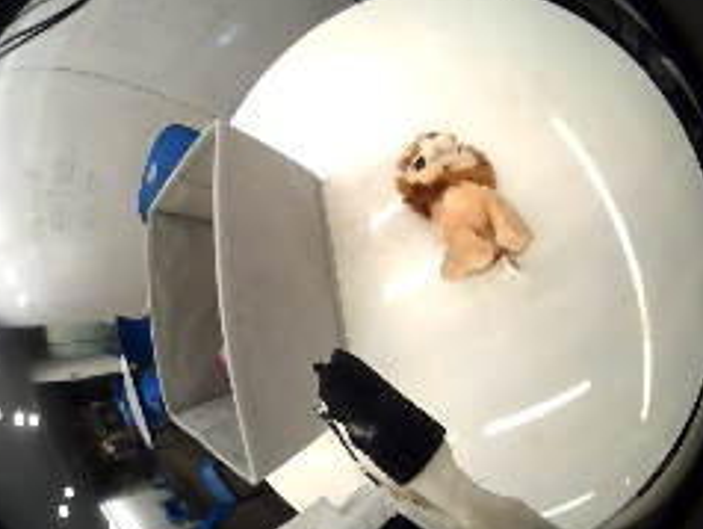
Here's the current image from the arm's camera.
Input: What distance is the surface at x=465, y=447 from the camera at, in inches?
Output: 7.4 inches
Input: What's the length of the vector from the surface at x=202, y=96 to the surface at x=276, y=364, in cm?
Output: 179.3 centimetres
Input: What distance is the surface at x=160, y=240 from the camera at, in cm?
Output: 27.4 centimetres
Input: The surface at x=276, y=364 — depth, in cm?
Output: 16.6 centimetres
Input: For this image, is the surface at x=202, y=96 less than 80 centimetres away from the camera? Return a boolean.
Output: false
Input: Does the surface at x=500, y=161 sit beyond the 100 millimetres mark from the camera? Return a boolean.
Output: true
